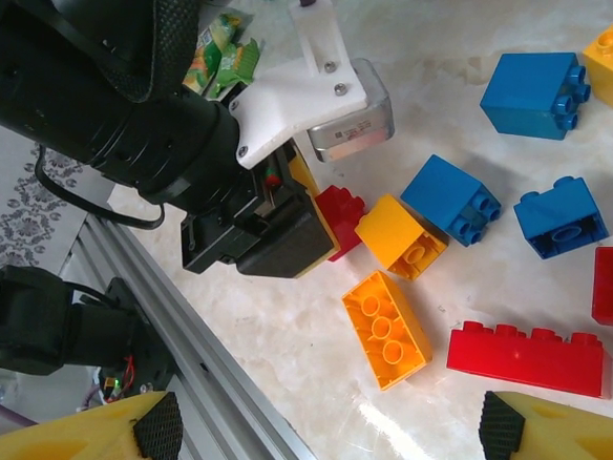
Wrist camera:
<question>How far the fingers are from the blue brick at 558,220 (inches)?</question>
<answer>5.7</answer>
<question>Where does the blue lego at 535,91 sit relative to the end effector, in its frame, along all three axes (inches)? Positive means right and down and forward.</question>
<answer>+4.1, -2.3, +6.1</answer>
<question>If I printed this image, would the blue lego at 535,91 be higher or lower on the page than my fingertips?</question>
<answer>higher</answer>
